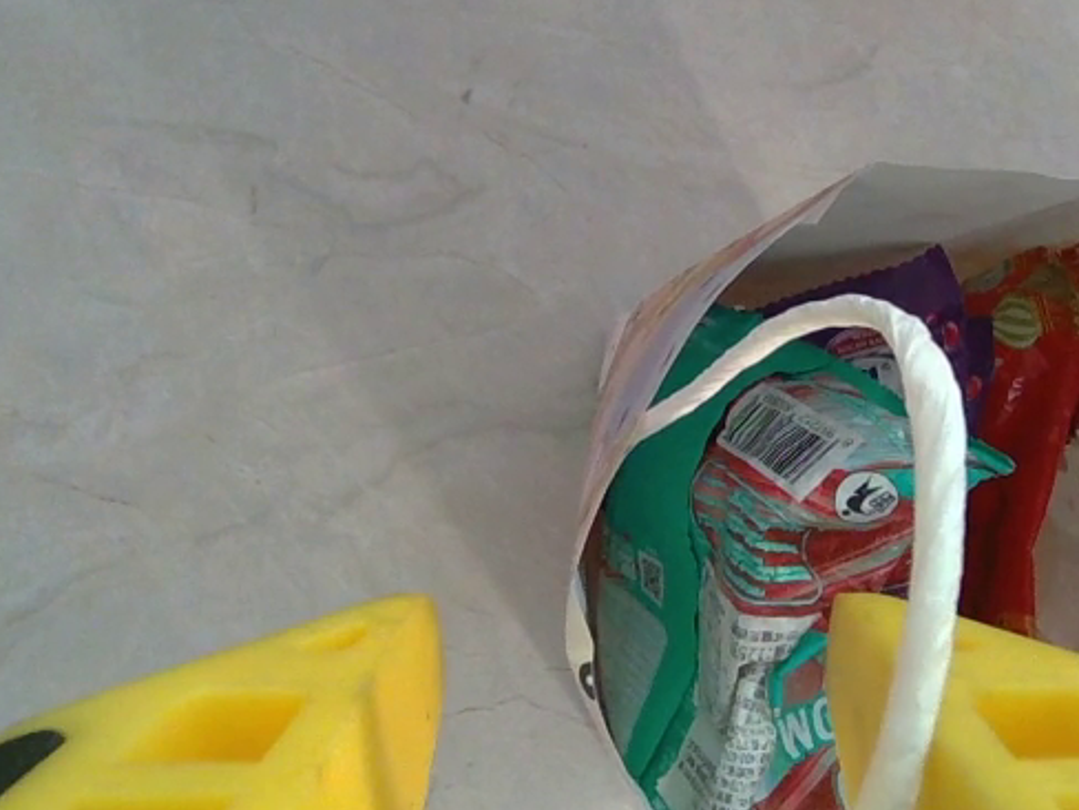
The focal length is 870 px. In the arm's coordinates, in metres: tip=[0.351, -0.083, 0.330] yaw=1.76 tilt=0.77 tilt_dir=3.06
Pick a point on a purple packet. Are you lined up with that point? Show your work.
Purple packet: at (923, 286)
Going straight down, the gripper lands at: (458, 584)
Gap right in the picture ≈ 0.109 m
Gap up in the picture ≈ 0.080 m
Picture right, in the arm's axes = (cos(yaw), sin(yaw)) = (cos(1.76), sin(1.76)) = (-0.188, 0.982)
Picture up, in the arm's axes = (-sin(yaw), cos(yaw)) = (-0.982, -0.188)
Move = gap right × picture right + gap up × picture up = 0.109 × (-0.188, 0.982) + 0.080 × (-0.982, -0.188) = (-0.099, 0.092) m
Target = tip + move = (0.351, -0.083) + (-0.099, 0.092) = (0.252, 0.009) m
Distance to move = √((-0.099)² + 0.092²) = 0.135 m
Lined up (within 0.02 m)? 0.135 ≥ 0.02, so no
